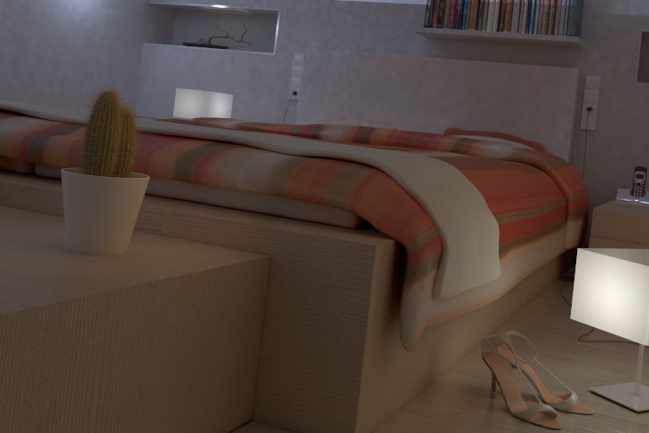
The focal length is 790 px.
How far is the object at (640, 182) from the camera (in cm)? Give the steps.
Opposite edges: (640, 165), (637, 198)
True span ≈ 16.1 cm
Span in the image = sqrt((640 - 637)^2 + (198 - 165)^2) = 33 px
Distance from the camera = focal length * true span / span in the image = 790 * 16.1 / 33 = 385.4 cm
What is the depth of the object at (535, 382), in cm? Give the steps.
Opposite edges: (505, 331), (582, 414)
True span ≈ 25.3 cm
Span in the image = sqrt((582 - 505)^2 + (414 - 331)^2) = 113 px
Distance from the camera = focal length * true span / span in the image = 790 * 25.3 / 113 = 176.9 cm
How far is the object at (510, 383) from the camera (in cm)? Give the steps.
Opposite edges: (488, 336), (558, 429)
True span ≈ 25.0 cm
Span in the image = sqrt((558 - 488)^2 + (429 - 336)^2) = 116 px
Distance from the camera = focal length * true span / span in the image = 790 * 25.0 / 116 = 170.3 cm
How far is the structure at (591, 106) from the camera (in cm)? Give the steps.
Opposite edges: (593, 76), (587, 130)
True span ≈ 29.1 cm
Span in the image = sqrt((593 - 587)^2 + (130 - 76)^2) = 54 px
Distance from the camera = focal length * true span / span in the image = 790 * 29.1 / 54 = 425.7 cm
